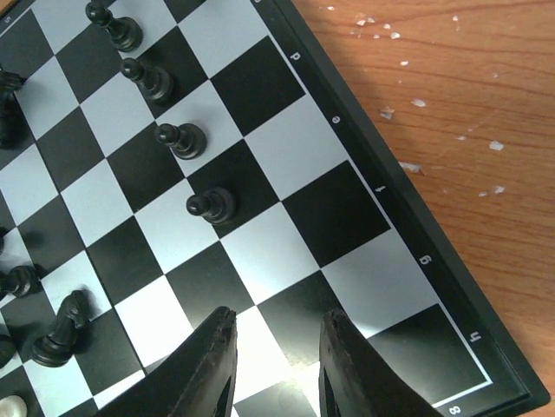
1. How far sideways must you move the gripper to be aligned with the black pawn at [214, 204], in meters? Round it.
left: 0.03
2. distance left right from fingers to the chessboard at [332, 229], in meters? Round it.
right: 0.02
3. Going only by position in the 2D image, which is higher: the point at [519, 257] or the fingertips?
The point at [519, 257].
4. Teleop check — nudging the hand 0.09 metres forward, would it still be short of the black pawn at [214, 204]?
No.
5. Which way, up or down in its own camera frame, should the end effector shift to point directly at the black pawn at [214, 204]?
up
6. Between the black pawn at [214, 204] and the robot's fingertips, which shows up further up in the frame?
The black pawn at [214, 204].
